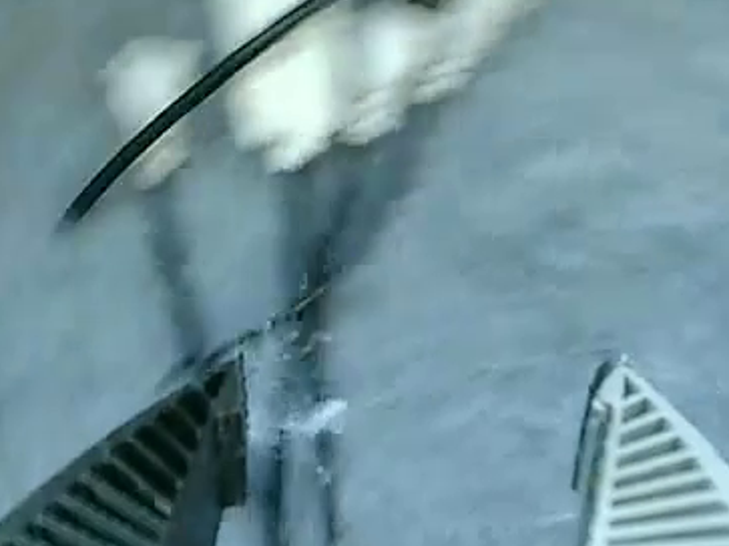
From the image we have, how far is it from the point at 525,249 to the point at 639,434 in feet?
0.571

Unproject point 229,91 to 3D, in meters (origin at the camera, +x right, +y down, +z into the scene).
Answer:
(-0.042, -0.056, 0.279)

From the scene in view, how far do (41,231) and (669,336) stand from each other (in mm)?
197

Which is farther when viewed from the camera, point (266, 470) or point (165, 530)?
point (266, 470)

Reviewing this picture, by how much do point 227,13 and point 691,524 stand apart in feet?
0.750

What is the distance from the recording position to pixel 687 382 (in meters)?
0.280

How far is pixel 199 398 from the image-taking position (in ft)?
0.383

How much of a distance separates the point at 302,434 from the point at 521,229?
0.092 metres

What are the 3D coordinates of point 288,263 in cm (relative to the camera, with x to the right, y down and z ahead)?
(-2.4, -0.3, 28.1)

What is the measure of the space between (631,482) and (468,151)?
0.618 ft

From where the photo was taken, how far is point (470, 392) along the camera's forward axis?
28.2 cm

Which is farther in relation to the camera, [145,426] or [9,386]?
[9,386]

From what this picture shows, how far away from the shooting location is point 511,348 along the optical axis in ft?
0.921

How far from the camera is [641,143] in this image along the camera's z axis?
27.7 cm

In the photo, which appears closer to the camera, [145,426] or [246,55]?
[145,426]

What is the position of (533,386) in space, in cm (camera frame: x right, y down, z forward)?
(5.1, 3.5, 28.1)

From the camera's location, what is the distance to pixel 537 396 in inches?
11.07

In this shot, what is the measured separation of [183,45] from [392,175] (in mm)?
77

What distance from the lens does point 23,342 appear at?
28.5cm

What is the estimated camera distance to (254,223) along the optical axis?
0.281 meters

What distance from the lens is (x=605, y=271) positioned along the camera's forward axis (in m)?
0.279
